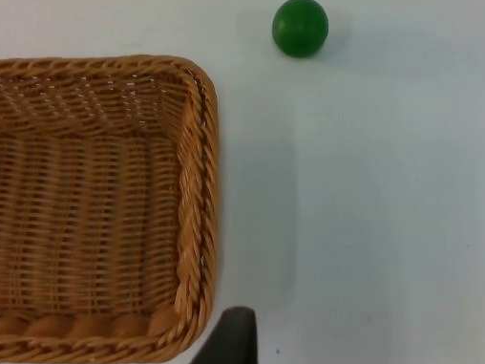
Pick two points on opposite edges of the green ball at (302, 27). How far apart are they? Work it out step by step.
Actual span ≈ 4.1 cm
Opposite edges: (272, 27), (327, 27)
Apparent span = 327 - 272 = 55 px
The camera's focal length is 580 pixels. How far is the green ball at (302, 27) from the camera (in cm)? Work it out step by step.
Depth = focal length * actual span / apparent span = 580 * 4.1 / 55 = 43.2 cm
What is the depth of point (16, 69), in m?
0.380
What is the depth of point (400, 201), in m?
0.414
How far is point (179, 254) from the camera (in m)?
0.367
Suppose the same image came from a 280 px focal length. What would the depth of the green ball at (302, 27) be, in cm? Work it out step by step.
Depth = focal length * actual span / apparent span = 280 * 4.1 / 55 = 20.9 cm
